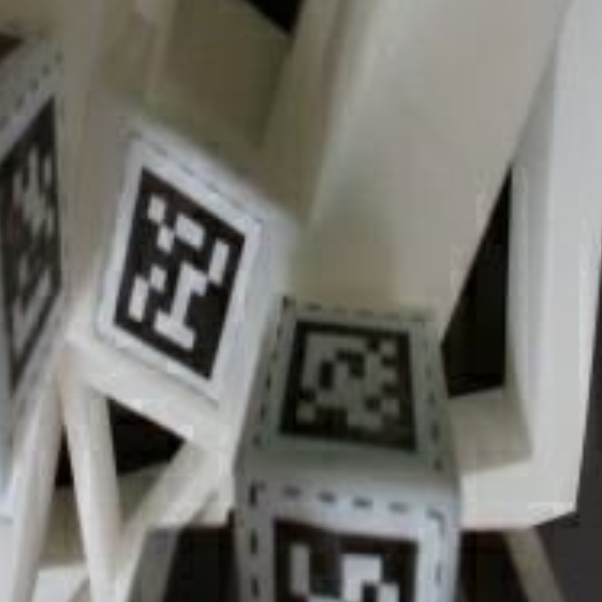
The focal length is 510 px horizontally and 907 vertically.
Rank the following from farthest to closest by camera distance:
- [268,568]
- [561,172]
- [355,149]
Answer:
[561,172] > [355,149] > [268,568]

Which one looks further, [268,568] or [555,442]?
[555,442]

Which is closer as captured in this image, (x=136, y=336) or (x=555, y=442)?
(x=136, y=336)

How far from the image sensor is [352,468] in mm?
65

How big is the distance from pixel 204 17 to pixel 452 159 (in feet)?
0.36

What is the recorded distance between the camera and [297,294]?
3.80 inches

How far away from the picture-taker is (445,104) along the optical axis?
8.6 cm

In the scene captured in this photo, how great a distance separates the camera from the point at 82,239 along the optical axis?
94 millimetres

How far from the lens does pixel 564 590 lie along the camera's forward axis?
0.26 metres

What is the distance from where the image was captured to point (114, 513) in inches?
4.99

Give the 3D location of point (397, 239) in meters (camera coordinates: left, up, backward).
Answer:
(-0.018, 0.006, -0.093)

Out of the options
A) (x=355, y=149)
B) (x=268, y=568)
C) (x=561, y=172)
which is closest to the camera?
(x=268, y=568)

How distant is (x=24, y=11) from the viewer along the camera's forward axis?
81mm

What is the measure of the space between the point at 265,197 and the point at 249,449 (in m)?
0.03

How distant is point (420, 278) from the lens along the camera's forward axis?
0.10m

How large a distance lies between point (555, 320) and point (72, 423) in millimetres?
160

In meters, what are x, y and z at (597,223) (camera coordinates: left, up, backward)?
(-0.102, 0.015, -0.175)

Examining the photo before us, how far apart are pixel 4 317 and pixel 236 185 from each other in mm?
38

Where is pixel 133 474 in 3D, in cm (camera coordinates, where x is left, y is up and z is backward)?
(7.3, -4.3, -22.3)

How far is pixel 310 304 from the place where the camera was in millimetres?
95

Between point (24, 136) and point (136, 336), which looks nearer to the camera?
point (24, 136)

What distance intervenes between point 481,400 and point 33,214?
0.631 ft

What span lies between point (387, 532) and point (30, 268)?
56 mm
